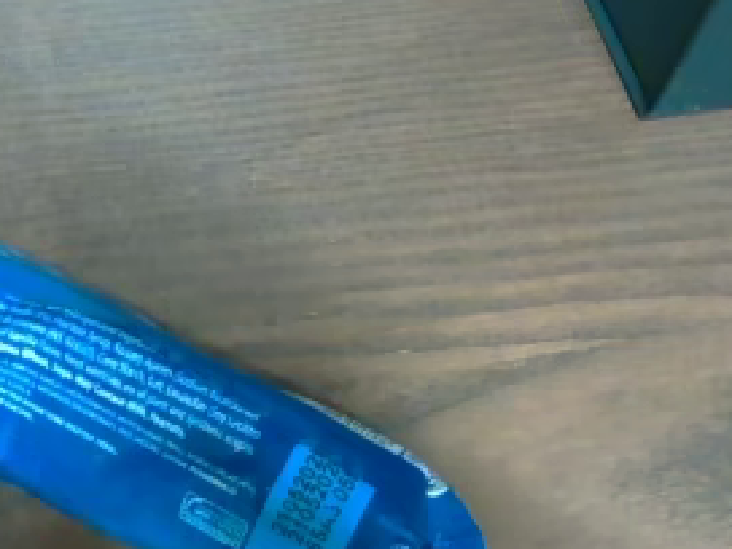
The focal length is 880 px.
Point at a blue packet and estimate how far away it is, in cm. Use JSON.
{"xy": [44, 383], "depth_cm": 17.6}
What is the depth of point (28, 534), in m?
0.20
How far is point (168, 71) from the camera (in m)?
0.26
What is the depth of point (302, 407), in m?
0.17
